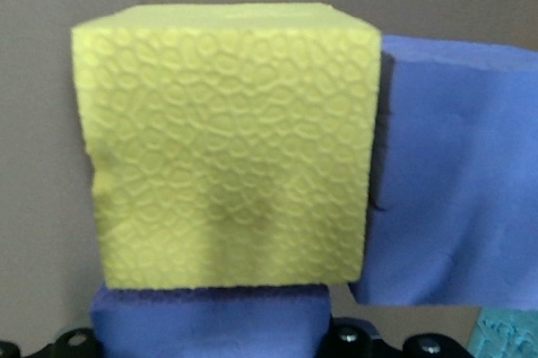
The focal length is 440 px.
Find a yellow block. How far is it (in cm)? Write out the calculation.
Location: (227, 154)
Edge pixels: (85, 148), (372, 144)
Apparent span = √((372 - 85)² + (148 - 144)²) = 287 px
True span ≈ 5.7 cm
Distance from the camera = focal length · true span / apparent span = 440 · 5.7 / 287 = 8.7 cm
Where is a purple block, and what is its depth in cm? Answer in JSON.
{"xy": [208, 348], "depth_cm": 11.2}
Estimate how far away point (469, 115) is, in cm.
9.0
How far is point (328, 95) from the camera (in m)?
0.084
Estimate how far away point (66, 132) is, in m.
0.151
